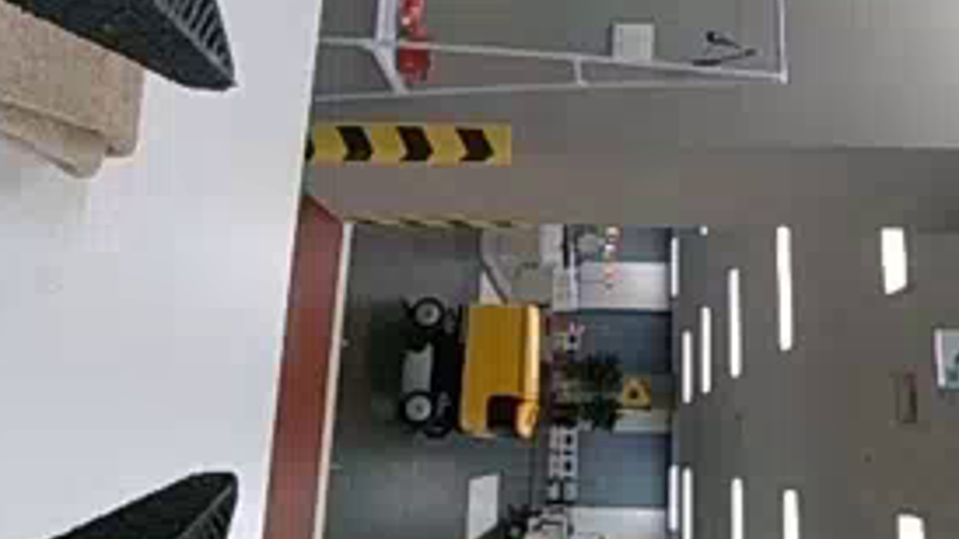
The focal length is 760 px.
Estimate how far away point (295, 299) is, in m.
2.740
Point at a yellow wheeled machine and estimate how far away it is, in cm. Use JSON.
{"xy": [470, 372], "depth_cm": 423.3}
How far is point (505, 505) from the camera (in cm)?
862.0
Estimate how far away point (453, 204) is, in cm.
288.4
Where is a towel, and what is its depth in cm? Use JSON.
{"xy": [12, 71], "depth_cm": 33.4}
